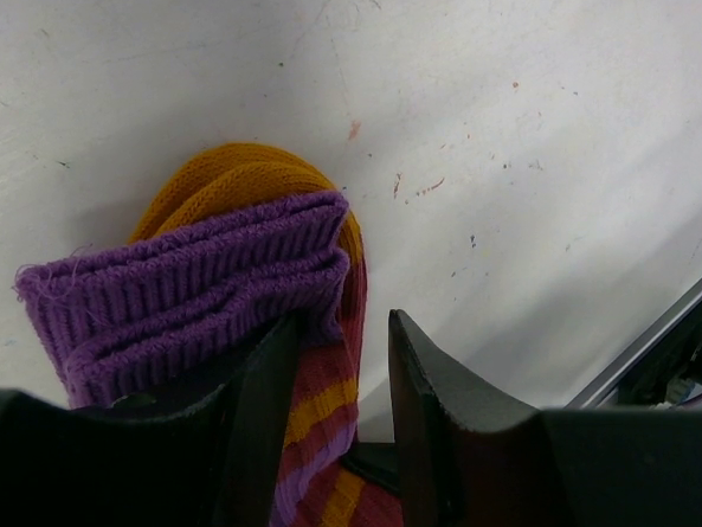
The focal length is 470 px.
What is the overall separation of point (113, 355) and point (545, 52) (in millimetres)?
179

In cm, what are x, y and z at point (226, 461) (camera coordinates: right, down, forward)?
(-2.1, 3.3, 7.7)

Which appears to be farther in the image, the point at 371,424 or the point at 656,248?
the point at 656,248

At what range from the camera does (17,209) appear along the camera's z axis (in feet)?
0.349

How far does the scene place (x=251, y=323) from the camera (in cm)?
12.1

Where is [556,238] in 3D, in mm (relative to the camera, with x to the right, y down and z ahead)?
(104, -12, 231)

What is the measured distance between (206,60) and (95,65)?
0.99 inches

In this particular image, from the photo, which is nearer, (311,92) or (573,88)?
(311,92)

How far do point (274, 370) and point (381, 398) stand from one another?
0.338 ft

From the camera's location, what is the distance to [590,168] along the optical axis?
22.3 cm

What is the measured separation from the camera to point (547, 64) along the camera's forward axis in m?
0.179

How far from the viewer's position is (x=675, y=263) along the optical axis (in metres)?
0.327

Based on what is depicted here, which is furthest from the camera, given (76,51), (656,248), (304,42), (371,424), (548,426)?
(656,248)

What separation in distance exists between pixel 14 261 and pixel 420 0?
13.2 cm

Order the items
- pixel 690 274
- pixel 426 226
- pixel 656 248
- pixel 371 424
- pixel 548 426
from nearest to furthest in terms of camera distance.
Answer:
pixel 548 426 → pixel 426 226 → pixel 371 424 → pixel 656 248 → pixel 690 274

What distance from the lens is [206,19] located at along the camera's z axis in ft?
0.366

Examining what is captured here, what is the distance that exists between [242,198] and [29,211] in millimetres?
49

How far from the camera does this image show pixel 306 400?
0.151 meters

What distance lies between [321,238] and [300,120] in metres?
0.036

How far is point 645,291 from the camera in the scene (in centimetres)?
31.9

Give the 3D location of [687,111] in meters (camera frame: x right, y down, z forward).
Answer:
(0.187, -0.084, 0.252)

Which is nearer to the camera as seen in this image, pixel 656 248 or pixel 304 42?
pixel 304 42

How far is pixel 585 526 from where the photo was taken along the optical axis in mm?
28
